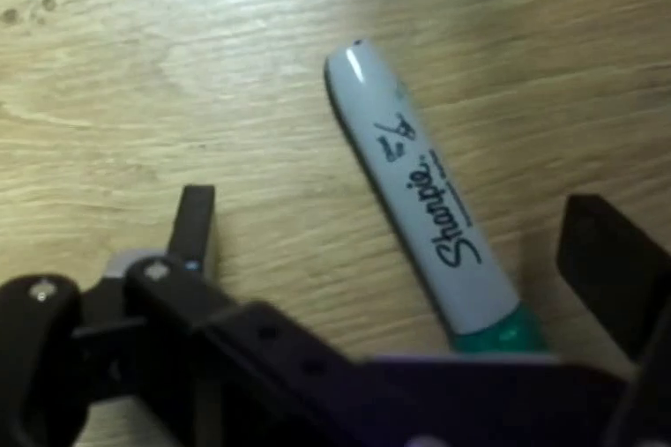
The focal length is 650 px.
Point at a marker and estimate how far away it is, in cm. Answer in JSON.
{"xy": [421, 186], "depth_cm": 18.2}
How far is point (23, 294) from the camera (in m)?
0.10
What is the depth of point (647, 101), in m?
0.20
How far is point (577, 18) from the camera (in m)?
0.20
